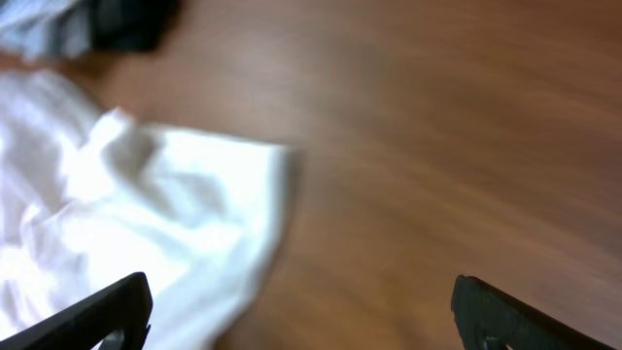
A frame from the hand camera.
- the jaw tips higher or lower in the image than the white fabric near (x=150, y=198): lower
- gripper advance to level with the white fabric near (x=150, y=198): 15.5 cm
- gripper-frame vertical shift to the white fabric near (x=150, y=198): 5.5 cm down
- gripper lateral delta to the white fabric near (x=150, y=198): 13.2 cm left
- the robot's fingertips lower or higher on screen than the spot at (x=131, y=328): higher
